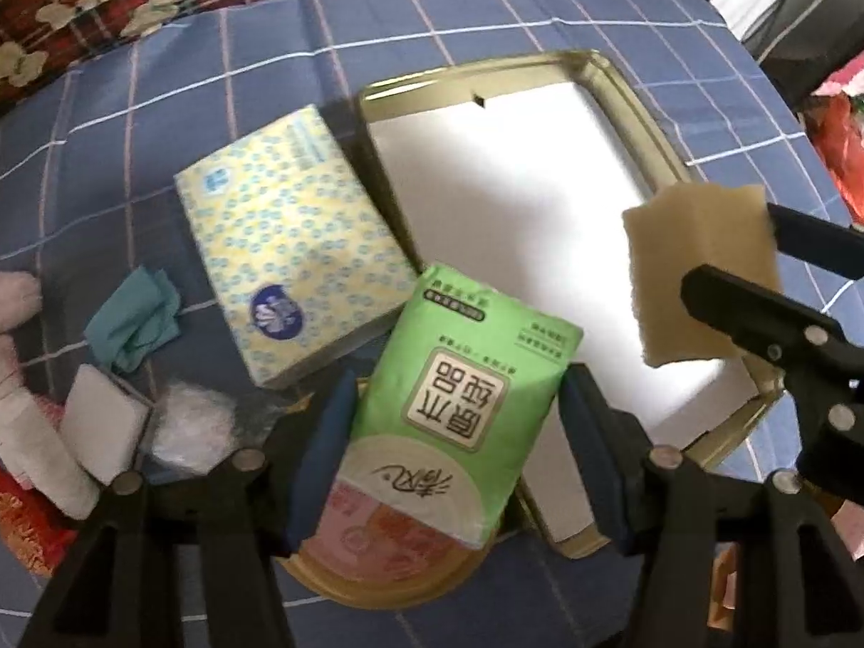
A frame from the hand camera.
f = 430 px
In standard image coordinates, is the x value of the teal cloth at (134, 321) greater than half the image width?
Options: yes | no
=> no
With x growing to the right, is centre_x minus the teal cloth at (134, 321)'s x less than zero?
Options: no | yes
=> no
